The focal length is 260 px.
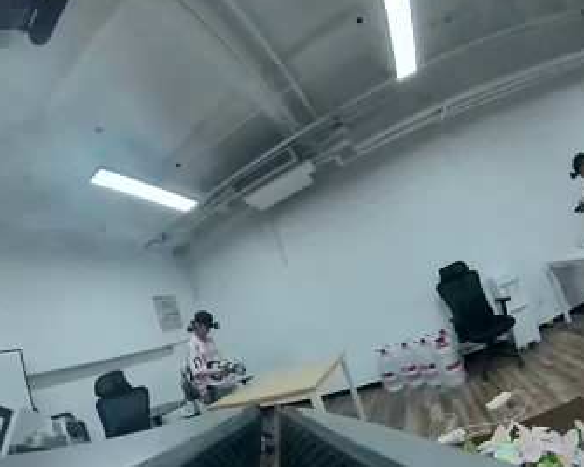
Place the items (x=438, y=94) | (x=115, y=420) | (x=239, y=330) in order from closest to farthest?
(x=115, y=420) < (x=438, y=94) < (x=239, y=330)

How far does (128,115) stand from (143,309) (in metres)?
2.533

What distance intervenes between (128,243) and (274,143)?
2629 millimetres

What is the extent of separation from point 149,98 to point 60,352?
281.1cm

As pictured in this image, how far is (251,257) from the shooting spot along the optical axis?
400.3cm

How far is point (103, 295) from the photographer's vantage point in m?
2.866

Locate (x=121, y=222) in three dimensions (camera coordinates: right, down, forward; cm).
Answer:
(-252.4, -24.4, 349.7)

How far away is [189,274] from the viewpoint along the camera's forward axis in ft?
14.581

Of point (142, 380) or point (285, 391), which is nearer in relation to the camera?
point (285, 391)

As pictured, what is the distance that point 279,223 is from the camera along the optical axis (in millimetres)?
3909

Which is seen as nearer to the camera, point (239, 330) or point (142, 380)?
point (142, 380)

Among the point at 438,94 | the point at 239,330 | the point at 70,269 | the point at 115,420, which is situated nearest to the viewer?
the point at 115,420

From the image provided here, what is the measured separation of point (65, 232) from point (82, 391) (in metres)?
2.010

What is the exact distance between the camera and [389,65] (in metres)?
3.144

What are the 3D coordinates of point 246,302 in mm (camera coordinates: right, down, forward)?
(-697, 1051, 3892)

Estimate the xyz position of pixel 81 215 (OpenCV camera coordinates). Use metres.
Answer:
(-2.791, -0.348, 2.940)

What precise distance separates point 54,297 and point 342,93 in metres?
4.345

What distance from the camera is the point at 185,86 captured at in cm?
232.4

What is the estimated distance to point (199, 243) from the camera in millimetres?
4494

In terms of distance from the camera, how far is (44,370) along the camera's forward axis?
5.899 ft

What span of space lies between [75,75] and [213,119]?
4.774ft

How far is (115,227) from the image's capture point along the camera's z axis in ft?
11.282

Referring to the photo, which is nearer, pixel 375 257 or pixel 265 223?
pixel 375 257
